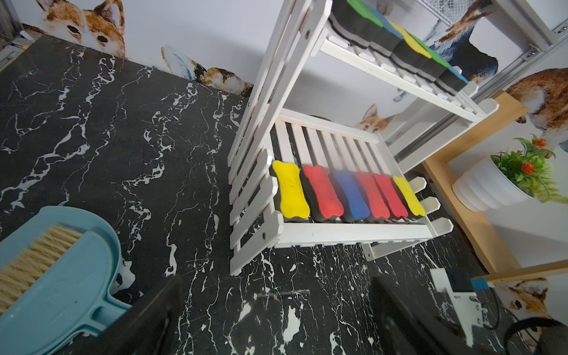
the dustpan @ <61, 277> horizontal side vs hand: left
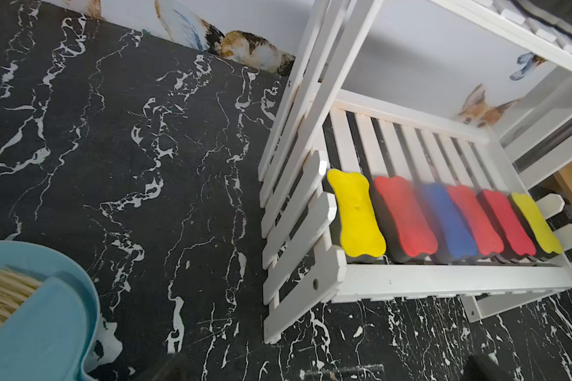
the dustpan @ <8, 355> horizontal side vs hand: left
